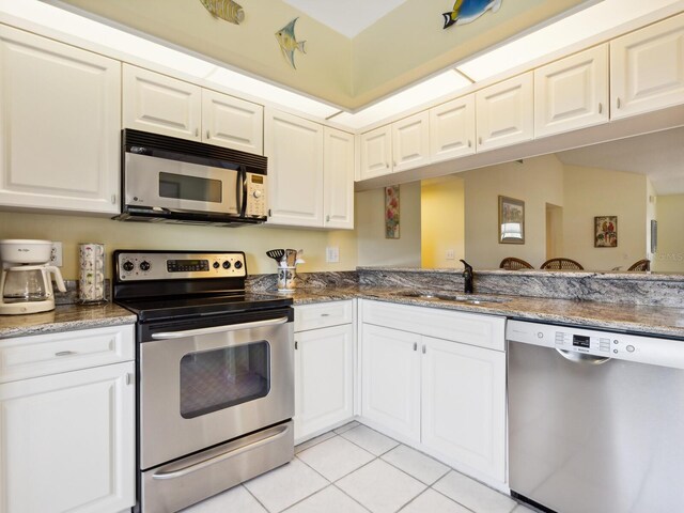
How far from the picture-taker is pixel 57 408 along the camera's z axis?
1.29 m

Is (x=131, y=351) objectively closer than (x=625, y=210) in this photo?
Yes

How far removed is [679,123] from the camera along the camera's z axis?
5.24 ft

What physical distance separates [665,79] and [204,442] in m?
2.51

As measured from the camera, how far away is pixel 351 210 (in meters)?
2.69

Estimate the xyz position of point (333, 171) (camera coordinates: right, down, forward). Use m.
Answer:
(-0.06, -0.63, 2.60)

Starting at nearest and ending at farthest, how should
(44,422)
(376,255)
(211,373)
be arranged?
(44,422) → (211,373) → (376,255)

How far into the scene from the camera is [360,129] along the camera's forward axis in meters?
2.71

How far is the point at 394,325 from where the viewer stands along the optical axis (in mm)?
2090

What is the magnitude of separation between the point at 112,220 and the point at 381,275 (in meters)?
1.92

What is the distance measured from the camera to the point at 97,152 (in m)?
1.67

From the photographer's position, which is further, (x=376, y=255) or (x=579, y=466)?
(x=376, y=255)

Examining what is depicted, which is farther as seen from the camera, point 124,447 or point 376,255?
point 376,255

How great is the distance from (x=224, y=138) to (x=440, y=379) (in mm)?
1821

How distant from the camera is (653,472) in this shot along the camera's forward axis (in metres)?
1.22

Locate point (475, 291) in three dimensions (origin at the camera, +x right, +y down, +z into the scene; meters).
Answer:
(0.88, 0.23, 2.32)

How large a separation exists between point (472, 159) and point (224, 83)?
1.55 meters

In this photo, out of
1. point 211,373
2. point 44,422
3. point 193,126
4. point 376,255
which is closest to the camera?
point 44,422

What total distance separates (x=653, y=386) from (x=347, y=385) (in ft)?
5.02

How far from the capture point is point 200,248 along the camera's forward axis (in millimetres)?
2240

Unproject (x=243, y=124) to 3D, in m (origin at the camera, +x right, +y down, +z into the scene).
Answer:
(-0.60, -0.80, 2.12)

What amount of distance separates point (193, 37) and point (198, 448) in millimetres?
2062

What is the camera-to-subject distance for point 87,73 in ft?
5.34
